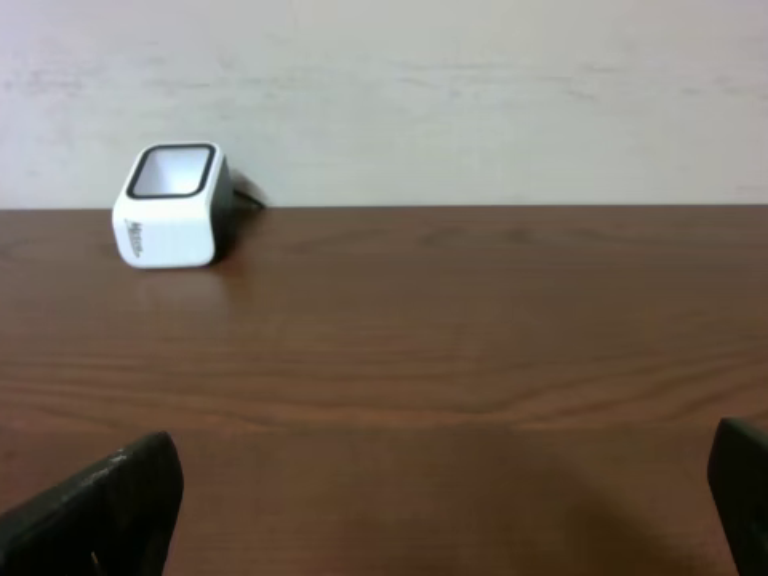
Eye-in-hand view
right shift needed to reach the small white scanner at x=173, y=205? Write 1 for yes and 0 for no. 0
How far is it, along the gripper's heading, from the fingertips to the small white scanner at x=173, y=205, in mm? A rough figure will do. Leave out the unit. 375
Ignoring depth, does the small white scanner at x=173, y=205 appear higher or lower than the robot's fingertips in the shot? higher
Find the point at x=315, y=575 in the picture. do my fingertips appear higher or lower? higher
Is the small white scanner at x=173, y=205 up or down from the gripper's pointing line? down
